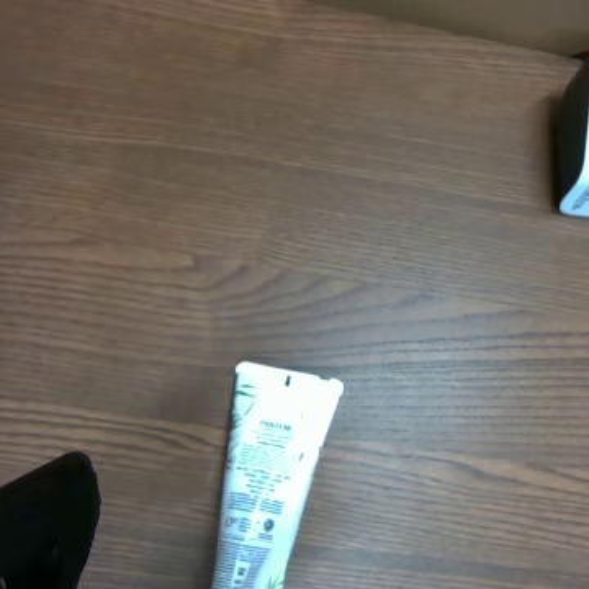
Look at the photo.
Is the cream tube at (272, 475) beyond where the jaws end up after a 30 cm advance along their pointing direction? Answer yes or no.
no
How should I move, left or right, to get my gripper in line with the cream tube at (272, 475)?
Left!
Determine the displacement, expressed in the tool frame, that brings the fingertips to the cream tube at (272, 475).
Left by 6.4 cm, down by 18.5 cm and forward by 18.8 cm
